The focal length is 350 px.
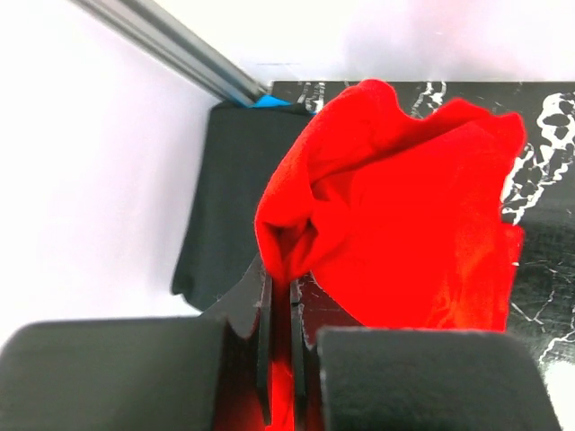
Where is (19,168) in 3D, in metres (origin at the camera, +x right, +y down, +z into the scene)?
(-0.186, -0.035, 0.239)

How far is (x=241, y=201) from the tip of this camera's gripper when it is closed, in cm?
21.5

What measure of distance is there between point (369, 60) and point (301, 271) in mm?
253

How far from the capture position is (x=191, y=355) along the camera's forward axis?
3.7 cm

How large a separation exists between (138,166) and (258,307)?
278mm

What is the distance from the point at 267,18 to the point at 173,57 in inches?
3.92

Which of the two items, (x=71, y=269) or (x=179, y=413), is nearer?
(x=179, y=413)

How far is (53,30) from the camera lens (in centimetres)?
24.0

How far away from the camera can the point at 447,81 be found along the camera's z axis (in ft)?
1.023

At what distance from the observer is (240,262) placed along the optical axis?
348 mm

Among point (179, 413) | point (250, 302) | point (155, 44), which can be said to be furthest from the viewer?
point (155, 44)

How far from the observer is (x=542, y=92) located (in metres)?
0.277

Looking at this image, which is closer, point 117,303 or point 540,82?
point 540,82

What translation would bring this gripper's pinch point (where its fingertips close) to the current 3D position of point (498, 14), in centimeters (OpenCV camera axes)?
(13.2, -14.6, 6.5)

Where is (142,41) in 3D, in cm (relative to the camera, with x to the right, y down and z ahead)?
(-12.3, -14.9, 29.1)

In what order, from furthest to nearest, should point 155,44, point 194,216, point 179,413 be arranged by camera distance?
point 194,216, point 155,44, point 179,413

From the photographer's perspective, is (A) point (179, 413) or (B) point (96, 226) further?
(B) point (96, 226)

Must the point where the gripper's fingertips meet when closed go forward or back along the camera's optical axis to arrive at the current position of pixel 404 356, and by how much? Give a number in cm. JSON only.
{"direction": "back", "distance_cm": 11.7}

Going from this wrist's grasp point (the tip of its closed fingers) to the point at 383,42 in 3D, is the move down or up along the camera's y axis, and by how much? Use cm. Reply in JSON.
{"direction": "up", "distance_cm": 15.7}

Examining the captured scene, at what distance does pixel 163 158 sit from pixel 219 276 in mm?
131

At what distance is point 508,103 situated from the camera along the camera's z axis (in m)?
0.287

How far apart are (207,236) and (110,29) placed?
0.203 m

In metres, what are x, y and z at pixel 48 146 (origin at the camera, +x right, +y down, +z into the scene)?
(-0.175, -0.052, 0.252)

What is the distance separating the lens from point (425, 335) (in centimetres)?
3.3

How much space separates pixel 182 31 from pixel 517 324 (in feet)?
1.193

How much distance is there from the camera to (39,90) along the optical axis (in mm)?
239

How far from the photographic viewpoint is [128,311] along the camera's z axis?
0.342 metres
